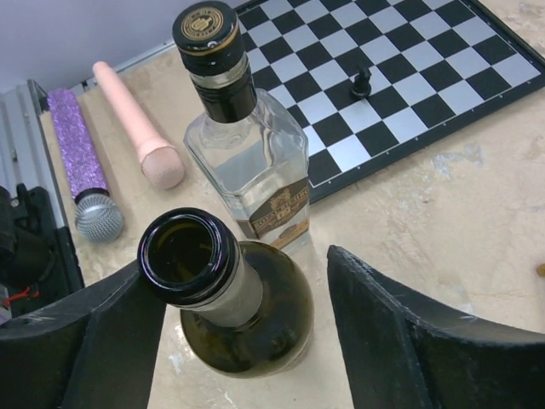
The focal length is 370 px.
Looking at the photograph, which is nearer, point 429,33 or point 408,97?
point 408,97

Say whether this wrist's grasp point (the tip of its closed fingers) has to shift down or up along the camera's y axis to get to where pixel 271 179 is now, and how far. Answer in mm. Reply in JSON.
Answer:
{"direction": "up", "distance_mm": 44}

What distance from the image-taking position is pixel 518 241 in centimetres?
37.5

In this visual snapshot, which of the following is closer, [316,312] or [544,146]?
[316,312]

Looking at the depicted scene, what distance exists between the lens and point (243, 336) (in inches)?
6.78

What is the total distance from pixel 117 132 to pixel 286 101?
23.0cm

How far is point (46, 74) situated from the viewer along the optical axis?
541 millimetres

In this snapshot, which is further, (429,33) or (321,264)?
(429,33)

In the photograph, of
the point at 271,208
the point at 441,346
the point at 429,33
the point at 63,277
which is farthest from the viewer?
the point at 429,33

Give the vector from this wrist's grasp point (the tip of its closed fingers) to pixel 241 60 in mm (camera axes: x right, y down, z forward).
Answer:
(-3, -92, 16)

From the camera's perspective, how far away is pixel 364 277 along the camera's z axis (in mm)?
110

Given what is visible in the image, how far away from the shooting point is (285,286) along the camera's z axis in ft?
0.61

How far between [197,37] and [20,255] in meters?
0.33

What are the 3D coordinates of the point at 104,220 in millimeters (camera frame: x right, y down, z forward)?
(-184, 17, 394)

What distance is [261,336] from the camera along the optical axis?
174mm

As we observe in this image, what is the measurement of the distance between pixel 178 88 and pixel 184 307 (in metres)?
0.45

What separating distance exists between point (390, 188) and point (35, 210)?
42.4 centimetres

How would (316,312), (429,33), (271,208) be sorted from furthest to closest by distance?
(429,33) > (316,312) > (271,208)

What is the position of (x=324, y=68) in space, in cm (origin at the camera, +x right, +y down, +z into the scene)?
(6.4, -16.7, 46.0)

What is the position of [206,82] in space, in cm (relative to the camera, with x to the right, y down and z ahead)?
(-3.0, -5.5, 16.5)

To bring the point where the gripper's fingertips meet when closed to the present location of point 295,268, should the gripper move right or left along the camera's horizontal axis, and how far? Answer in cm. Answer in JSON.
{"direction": "right", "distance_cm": 2.3}

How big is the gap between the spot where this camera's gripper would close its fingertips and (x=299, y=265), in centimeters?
24.8

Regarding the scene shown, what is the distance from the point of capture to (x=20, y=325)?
6.9 cm

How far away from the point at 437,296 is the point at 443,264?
0.03 meters

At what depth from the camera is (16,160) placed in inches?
19.15

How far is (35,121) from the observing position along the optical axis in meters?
0.51
